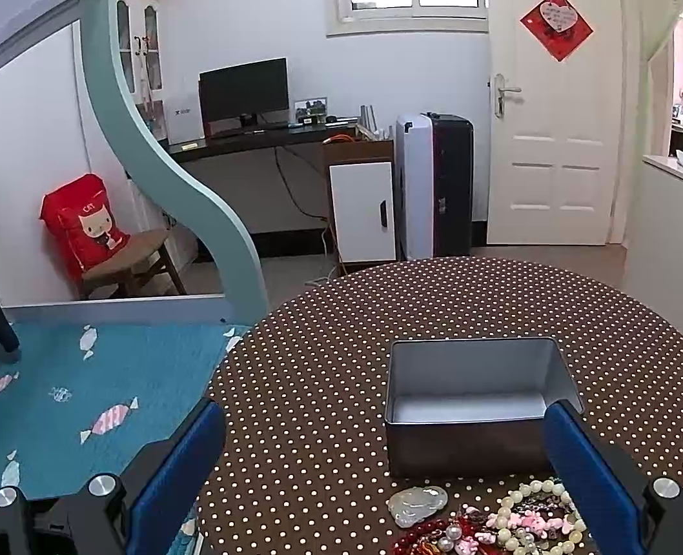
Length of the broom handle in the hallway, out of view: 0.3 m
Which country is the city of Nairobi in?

Kenya

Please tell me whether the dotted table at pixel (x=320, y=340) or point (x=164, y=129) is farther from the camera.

Ranking the dotted table at pixel (x=320, y=340) and point (x=164, y=129) by depth, the farther comes out as point (x=164, y=129).

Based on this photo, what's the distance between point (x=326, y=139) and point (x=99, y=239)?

The estimated distance from point (x=99, y=239) to point (x=326, y=139) is 1.13 m.

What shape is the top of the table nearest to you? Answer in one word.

Round

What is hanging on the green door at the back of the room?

The door is white; a red diamond-shaped decoration.

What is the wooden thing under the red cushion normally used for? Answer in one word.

Sitting

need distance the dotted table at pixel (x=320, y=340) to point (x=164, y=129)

The distance separating the dotted table at pixel (x=320, y=340) and point (x=164, y=129) is roughly 2.21 m.

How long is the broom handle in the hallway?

The broom handle is 0.3 m long.

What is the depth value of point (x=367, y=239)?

Point (x=367, y=239) appears at a camera distance of 1.80 m.

